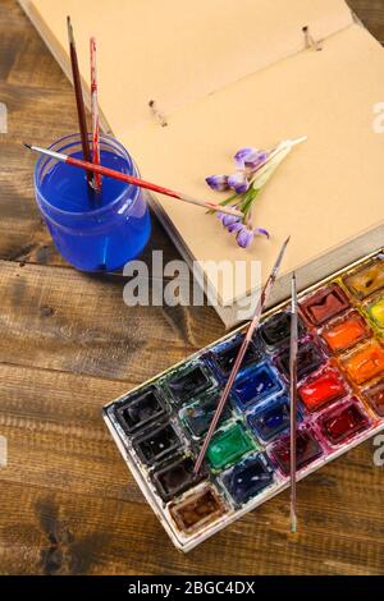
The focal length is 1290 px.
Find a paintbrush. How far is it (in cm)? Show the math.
Location: (292, 397)
Edges: (292, 276), (292, 530)
Span in the image = 530 − 276 = 254 px
Physical span ≈ 17.8 cm
Distance from the camera = focal length × physical span ÷ span in the image = 1290 × 17.8 ÷ 254 = 90.4 cm
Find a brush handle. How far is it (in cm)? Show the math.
Location: (147, 186)
Edges: (65, 159), (241, 215)
Span in the image = √((241 − 65)² + (215 − 159)²) = 185 px
Physical span ≈ 13.0 cm
Distance from the camera = focal length × physical span ÷ span in the image = 1290 × 13.0 ÷ 185 = 90.6 cm
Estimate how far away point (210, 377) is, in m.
0.950
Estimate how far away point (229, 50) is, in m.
1.034
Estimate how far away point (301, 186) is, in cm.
98.5
